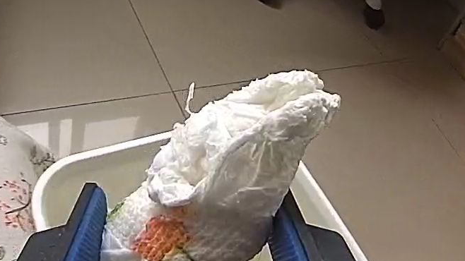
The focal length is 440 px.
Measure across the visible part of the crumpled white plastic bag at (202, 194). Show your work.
Real size ≈ 3.8 cm
Opposite edges: (153, 158), (265, 241)
Apparent size = √((265 − 153)² + (241 − 158)²) = 139 px
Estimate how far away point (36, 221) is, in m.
0.270
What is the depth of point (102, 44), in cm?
79.2
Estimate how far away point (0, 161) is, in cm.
30.1
